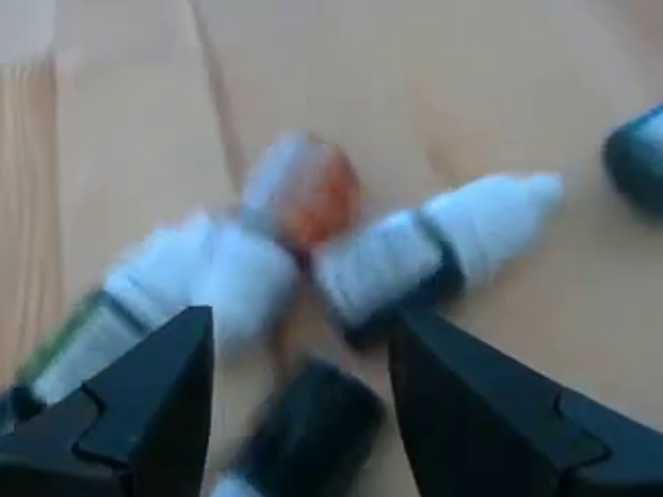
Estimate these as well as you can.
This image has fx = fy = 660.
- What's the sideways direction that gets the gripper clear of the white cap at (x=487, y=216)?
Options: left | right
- left
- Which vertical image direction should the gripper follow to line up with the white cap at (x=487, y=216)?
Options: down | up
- up
